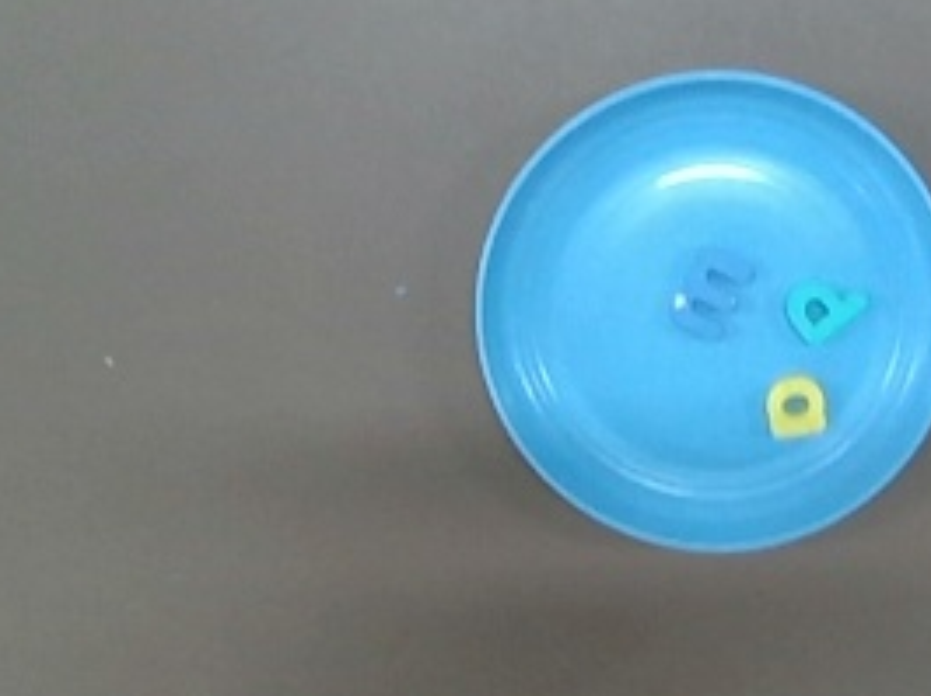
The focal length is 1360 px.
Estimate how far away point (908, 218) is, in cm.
55.7
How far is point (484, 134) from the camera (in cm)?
56.8
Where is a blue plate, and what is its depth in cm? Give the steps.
Pixel: (715, 267)
Edge pixels: (717, 75), (717, 550)
Apparent span = 550 - 75 = 475 px
Actual span ≈ 19.6 cm
Distance = focal length * actual span / apparent span = 1360 * 19.6 / 475 = 56.1 cm
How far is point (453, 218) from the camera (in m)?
0.573
